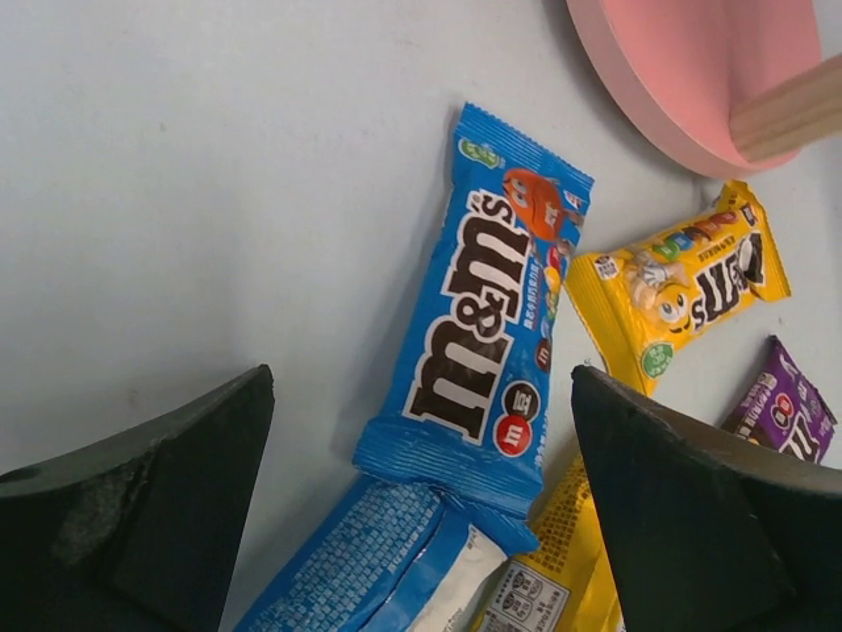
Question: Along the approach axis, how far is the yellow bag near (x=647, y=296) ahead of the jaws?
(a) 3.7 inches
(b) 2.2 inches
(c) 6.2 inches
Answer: b

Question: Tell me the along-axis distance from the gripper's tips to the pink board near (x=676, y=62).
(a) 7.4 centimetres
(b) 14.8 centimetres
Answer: b

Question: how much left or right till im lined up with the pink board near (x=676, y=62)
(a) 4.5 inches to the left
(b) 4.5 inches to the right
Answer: b

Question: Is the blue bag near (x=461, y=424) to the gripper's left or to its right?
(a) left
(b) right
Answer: b

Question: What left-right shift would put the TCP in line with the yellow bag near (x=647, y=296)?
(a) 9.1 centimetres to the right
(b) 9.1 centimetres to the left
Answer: a

